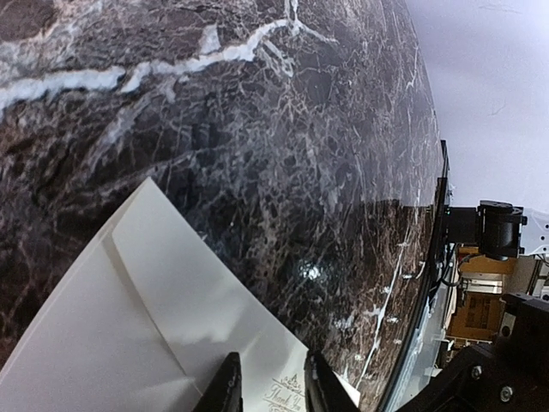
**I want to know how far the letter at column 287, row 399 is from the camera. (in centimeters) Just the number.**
11.5

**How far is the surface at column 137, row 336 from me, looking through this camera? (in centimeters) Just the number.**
6.8

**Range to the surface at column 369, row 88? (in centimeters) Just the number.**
19.1

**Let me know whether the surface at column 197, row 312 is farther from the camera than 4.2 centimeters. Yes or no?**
yes

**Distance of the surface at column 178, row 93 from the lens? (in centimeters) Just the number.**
7.9

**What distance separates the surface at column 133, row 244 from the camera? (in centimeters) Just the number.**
6.9

